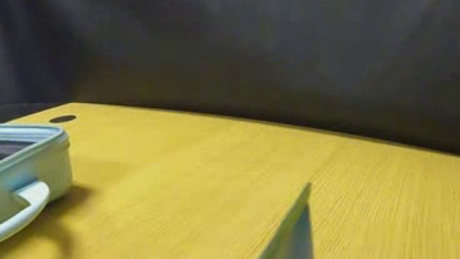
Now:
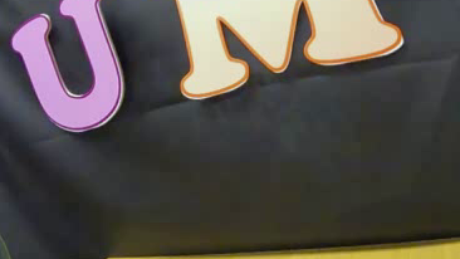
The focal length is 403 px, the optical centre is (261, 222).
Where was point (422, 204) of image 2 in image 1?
[385, 99]
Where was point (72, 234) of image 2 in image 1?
[45, 76]
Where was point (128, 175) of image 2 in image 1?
[114, 21]
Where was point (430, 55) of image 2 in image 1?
out of view
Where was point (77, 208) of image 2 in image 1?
[58, 49]
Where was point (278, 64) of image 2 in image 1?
out of view
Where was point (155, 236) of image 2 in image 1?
[119, 85]
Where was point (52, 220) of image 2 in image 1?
[31, 60]
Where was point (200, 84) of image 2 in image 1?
out of view
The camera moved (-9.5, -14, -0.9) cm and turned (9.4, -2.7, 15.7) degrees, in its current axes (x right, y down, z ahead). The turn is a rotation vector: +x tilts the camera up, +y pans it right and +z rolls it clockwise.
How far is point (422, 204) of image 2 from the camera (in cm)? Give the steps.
Same point in image 1: (385, 99)
Lens distortion: too large to triangulate
Depth by eye ≈ 62.8 cm
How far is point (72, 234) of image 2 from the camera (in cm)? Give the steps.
Same point in image 1: (45, 76)
Lens distortion: too large to triangulate
Depth by eye ≈ 85.4 cm
